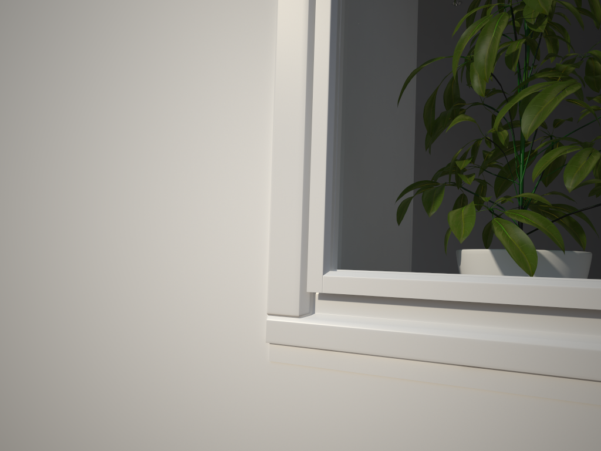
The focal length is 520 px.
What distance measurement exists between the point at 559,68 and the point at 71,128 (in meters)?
0.65

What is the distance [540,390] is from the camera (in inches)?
18.1

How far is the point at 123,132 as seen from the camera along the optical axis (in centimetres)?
70

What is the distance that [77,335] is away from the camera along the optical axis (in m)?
0.73

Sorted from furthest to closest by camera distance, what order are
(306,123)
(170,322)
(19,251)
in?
(19,251) > (170,322) > (306,123)

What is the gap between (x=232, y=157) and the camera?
0.62 m

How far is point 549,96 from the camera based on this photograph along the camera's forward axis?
537 millimetres

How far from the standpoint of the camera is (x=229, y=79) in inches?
24.8

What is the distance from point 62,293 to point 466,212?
563 millimetres

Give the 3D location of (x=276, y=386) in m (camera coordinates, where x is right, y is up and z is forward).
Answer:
(-0.03, -0.16, 0.58)

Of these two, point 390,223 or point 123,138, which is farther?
point 390,223

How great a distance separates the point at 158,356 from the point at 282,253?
0.22m

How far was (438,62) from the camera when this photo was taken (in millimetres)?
4210

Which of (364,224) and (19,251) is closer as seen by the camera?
(19,251)

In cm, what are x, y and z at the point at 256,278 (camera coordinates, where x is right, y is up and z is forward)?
(-5, -4, 60)

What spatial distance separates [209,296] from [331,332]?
0.55 feet

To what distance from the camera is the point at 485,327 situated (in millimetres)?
489

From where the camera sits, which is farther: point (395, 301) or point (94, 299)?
point (94, 299)

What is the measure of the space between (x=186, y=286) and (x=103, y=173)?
0.70ft

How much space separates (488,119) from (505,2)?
219 cm

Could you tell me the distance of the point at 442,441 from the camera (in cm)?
50

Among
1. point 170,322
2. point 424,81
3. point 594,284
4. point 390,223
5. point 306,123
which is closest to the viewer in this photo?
point 594,284

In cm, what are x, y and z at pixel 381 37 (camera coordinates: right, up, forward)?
(16, 41, 101)
